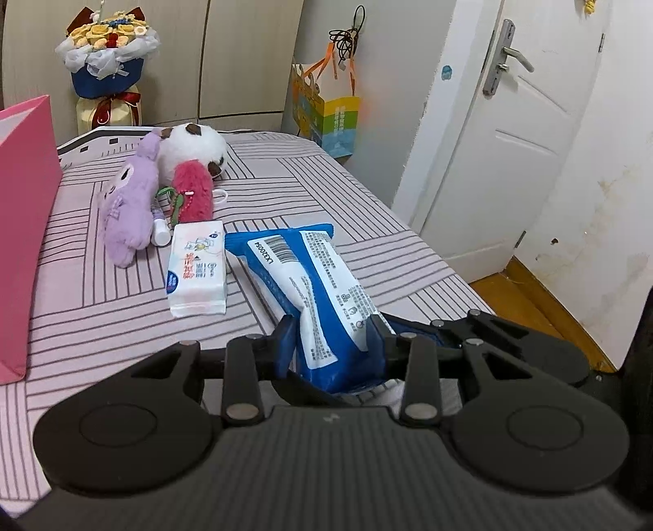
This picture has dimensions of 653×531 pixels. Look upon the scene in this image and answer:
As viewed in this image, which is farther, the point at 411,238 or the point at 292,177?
the point at 292,177

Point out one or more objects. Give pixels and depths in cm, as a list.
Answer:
- bed [367,229]: 32.5 cm
- blue wipes pack [323,294]: 16.7 cm

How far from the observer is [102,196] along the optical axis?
0.23 metres

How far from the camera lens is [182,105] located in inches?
33.86

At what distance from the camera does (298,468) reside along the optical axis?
0.04 metres

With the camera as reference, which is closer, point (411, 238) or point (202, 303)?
point (202, 303)

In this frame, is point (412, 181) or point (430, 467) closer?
point (430, 467)

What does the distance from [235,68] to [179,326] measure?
1005 millimetres

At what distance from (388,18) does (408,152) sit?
37.1 cm

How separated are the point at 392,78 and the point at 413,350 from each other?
72.6cm

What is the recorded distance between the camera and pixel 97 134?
14.79 inches

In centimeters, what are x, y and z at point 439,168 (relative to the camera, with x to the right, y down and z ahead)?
(28.5, -21.8, 73.6)

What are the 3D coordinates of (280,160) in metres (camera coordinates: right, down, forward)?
(-0.068, -0.129, 0.412)

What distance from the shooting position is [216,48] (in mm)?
792

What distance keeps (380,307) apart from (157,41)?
2.551 feet

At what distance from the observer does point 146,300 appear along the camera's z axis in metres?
0.19

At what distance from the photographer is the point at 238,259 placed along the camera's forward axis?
0.25m

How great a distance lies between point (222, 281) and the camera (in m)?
0.20
